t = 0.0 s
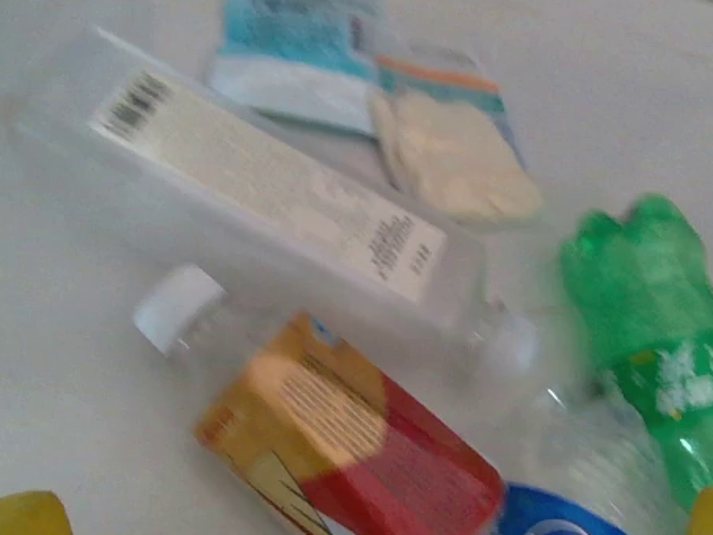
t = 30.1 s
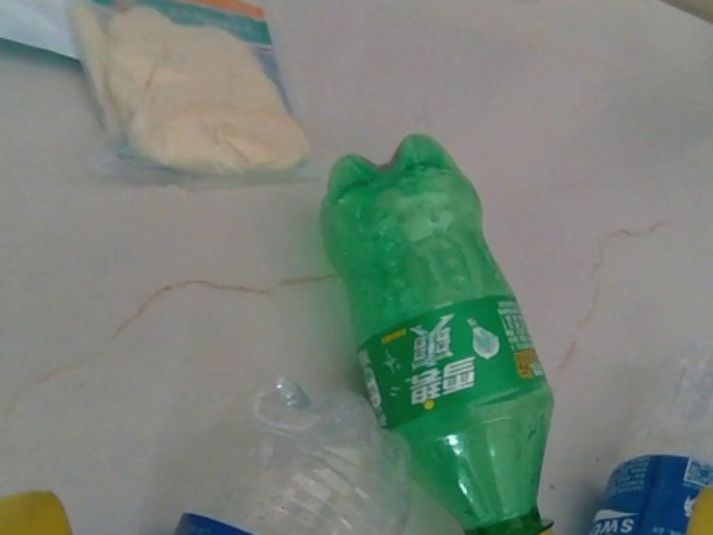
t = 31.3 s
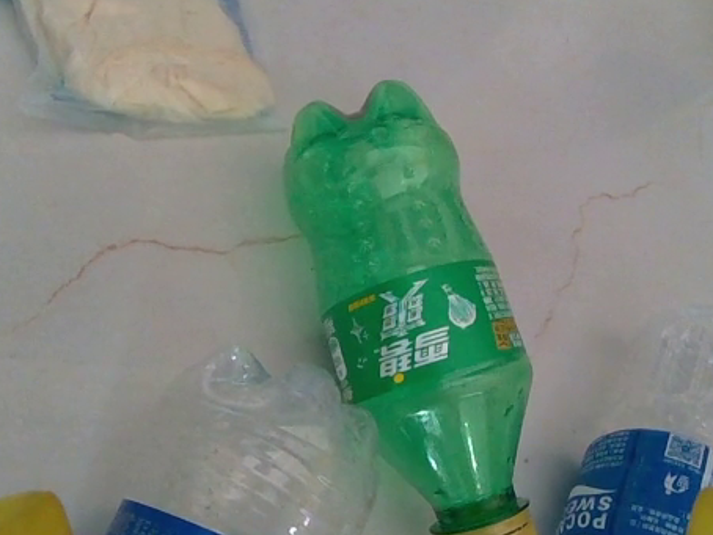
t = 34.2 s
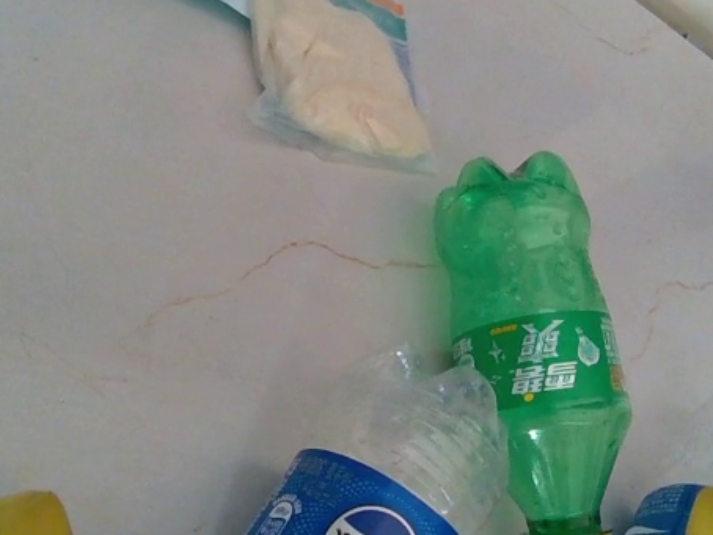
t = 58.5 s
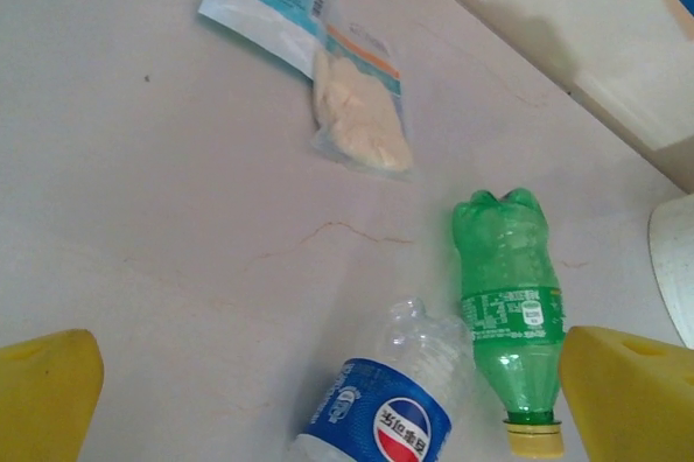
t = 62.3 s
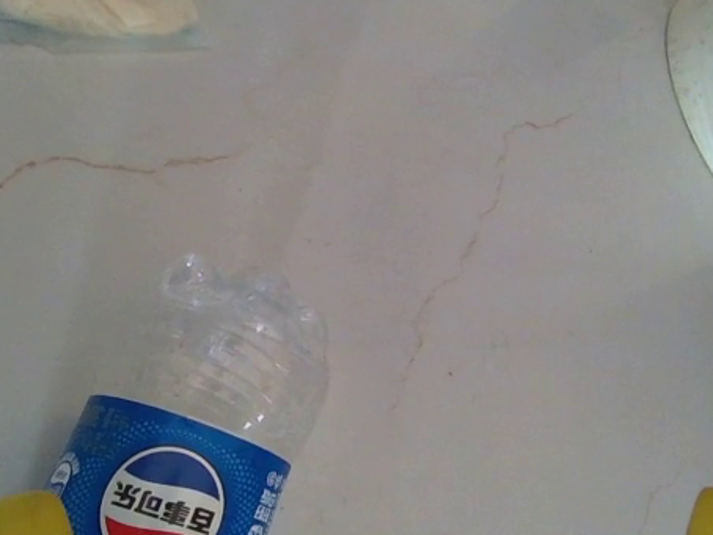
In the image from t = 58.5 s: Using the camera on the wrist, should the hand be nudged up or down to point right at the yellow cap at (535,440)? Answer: In the wrist camera image, pointing straight at the yellow cap at (535,440) requires the gripper to move down.
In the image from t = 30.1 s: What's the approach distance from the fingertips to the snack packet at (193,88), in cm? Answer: Only counting the approach direction, the snack packet at (193,88) is forward of the fingertip plane by 18.2 cm.
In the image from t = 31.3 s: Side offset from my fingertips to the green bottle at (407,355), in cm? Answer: Taken left-right from the claw, the green bottle at (407,355) is located 0.9 cm to the right.
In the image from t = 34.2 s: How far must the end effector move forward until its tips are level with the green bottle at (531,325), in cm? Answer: The along-axis distance from the fingertips to the green bottle at (531,325) works out to 11.9 cm.
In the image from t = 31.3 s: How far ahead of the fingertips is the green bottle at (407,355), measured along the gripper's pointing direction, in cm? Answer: For the fingertips to be even with the green bottle at (407,355), the arm must advance 8.2 cm.
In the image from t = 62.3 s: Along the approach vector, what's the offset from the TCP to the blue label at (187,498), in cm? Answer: In the gripper's forward direction, the gap from the tips to the blue label at (187,498) measures 3.4 cm.
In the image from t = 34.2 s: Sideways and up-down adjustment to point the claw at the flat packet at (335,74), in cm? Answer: The sideways and vertical offset from the gripper's axis to the flat packet at (335,74) is 1.6 cm to the left and 4.3 cm up.
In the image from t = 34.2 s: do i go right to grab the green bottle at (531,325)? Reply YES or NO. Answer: YES.
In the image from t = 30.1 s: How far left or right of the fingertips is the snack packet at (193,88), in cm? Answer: The left-right offset of the snack packet at (193,88) with respect to the end effector is 7.1 cm to the left.
